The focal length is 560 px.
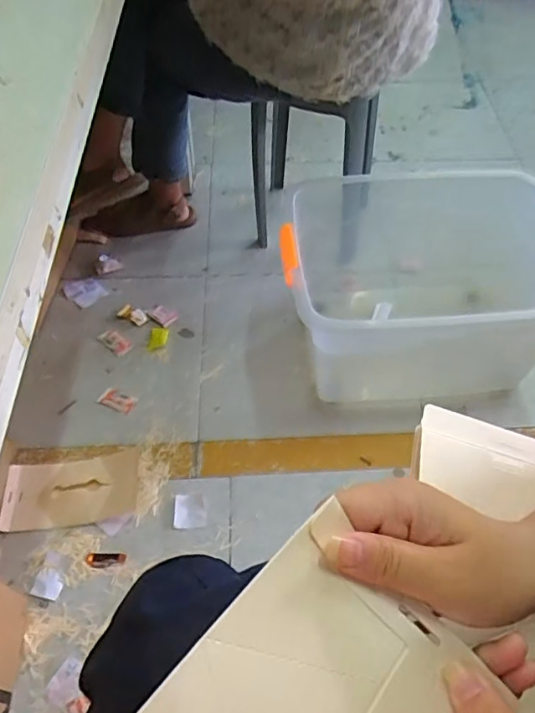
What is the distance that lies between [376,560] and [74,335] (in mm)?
1127

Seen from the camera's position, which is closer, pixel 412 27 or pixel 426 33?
pixel 412 27

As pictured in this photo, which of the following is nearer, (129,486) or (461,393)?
(129,486)

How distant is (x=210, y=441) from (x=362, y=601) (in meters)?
0.873

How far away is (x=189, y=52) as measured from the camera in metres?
1.043

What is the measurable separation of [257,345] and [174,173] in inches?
18.62

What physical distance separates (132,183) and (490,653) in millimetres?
1234

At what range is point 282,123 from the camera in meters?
1.284

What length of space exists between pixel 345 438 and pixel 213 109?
1.071 m

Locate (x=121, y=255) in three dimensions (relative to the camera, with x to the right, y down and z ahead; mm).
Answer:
(-347, -239, 1370)

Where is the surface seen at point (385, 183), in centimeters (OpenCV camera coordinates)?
(23.2, -33.6, 109.6)

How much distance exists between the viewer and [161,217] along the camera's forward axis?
1.533m

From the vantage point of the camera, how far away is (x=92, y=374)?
3.866 feet

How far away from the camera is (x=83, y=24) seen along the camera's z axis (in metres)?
0.549

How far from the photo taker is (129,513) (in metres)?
0.998

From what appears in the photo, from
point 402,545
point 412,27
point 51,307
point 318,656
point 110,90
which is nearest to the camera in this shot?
point 318,656

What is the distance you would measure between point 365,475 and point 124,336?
590mm

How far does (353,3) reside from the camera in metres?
0.850

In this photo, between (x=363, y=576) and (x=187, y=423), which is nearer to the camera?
(x=363, y=576)

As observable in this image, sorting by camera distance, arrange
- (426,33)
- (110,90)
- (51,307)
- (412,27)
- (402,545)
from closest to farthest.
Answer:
(402,545)
(412,27)
(426,33)
(110,90)
(51,307)

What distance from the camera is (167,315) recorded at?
126.2 centimetres

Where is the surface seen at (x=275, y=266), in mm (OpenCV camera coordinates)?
(19, -211, 1334)

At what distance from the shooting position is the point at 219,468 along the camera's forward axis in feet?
3.476
